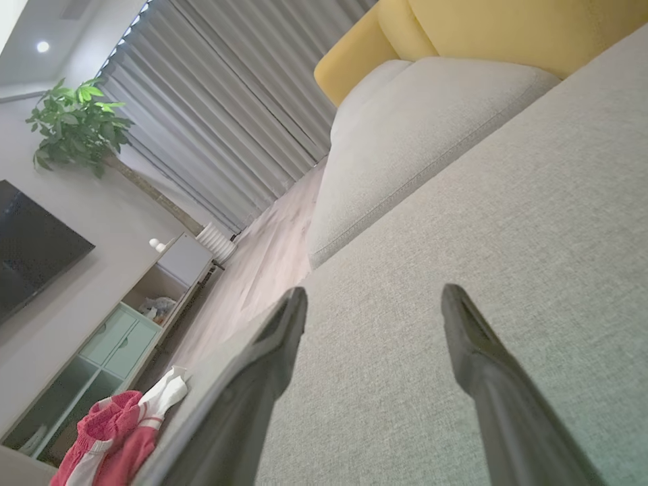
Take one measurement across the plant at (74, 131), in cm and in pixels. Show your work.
Physical size ≈ 77.8 cm
Endpoints: (45, 168), (104, 96)
Apparent size = √((104 - 45)² + (168 - 96)²) = 93 px
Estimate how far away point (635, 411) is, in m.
0.134
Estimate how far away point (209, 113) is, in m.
3.361
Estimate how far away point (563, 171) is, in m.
0.249
